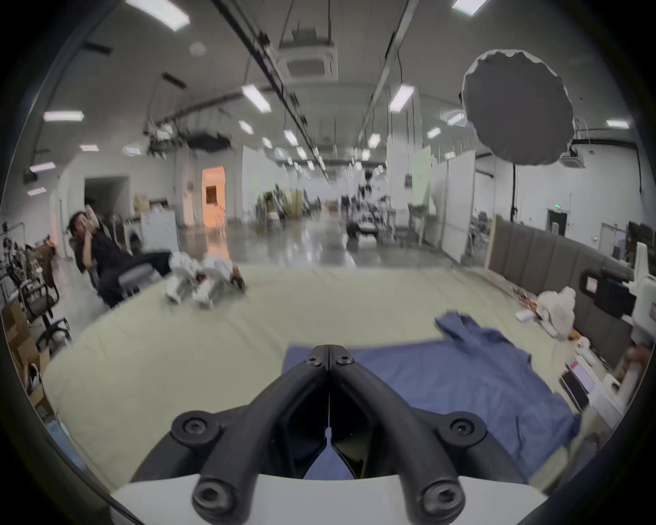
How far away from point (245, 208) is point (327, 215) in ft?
9.87

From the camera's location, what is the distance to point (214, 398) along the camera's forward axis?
0.929 feet

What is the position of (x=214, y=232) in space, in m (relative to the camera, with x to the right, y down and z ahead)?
(-3.454, -0.905, 5.159)

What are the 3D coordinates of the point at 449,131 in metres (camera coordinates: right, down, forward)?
(4.529, -4.914, 5.220)

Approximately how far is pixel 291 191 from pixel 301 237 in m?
3.34

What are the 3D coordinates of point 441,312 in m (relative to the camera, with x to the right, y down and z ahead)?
(0.409, 0.180, 0.613)

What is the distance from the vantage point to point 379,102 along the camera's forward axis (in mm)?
4795

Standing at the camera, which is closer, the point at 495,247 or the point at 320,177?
the point at 495,247

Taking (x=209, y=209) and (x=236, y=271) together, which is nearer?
(x=236, y=271)

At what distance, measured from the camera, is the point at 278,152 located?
6.55 meters

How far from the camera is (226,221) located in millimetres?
6430

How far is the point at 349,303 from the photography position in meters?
0.70

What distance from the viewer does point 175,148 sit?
489.5cm

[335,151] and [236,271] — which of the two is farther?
[335,151]

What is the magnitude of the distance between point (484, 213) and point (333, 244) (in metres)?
7.36

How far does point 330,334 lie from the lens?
52.2 centimetres

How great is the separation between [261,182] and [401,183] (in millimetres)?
4973

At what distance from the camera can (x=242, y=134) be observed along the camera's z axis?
19.329 ft

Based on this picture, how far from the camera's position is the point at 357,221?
13.667ft

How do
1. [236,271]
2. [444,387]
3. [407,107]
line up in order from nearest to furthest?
[444,387]
[236,271]
[407,107]

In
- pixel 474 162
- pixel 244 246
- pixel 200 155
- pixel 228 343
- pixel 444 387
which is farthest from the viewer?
pixel 200 155

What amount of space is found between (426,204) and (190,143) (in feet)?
24.02

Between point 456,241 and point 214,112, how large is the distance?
8155 mm
